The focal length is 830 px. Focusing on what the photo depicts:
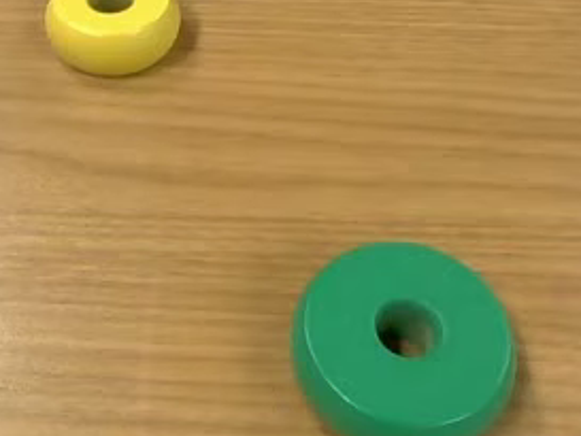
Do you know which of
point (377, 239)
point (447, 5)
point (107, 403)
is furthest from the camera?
point (447, 5)

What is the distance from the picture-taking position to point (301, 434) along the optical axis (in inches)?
8.62

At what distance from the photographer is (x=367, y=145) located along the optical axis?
11.10 inches

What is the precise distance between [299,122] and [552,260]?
0.308ft

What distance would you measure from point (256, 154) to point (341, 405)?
3.94 inches

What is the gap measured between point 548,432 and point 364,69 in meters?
0.14

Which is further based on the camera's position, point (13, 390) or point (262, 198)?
point (262, 198)

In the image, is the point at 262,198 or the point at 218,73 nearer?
the point at 262,198

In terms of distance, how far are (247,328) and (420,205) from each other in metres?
0.07

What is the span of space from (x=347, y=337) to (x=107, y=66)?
136mm

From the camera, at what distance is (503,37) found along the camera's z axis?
323mm

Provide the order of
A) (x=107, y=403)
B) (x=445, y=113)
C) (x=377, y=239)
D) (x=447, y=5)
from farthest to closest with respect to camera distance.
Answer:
(x=447, y=5)
(x=445, y=113)
(x=377, y=239)
(x=107, y=403)

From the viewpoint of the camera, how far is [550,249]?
26.1cm

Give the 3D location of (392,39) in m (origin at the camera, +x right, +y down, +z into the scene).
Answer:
(0.040, -0.070, 0.318)

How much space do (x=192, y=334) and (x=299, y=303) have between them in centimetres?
3.2

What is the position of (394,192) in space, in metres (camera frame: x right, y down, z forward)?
(0.034, -0.009, 0.271)

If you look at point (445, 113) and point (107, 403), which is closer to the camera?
point (107, 403)

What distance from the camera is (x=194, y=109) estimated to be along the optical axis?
0.29 m

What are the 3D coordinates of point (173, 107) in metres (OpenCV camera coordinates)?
(-0.041, -0.039, 0.288)

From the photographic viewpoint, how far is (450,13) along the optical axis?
1.080ft

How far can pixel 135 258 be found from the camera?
0.813 ft

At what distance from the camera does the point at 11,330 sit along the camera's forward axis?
231mm

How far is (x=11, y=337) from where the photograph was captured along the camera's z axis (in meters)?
0.23
